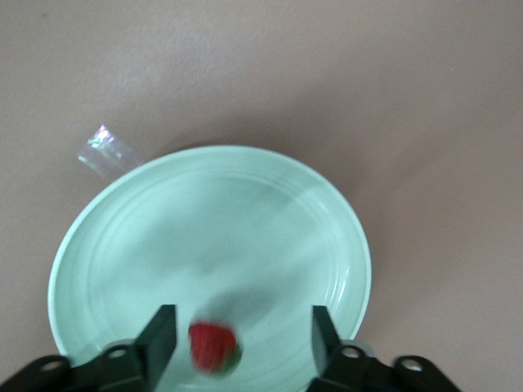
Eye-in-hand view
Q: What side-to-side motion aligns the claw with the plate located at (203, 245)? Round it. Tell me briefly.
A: Roughly 3 centimeters left.
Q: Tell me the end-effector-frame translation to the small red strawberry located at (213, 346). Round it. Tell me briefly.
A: Roughly 2 centimeters left, 3 centimeters down and 2 centimeters forward.
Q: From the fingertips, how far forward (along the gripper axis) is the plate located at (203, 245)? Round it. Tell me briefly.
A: 4 centimeters more.
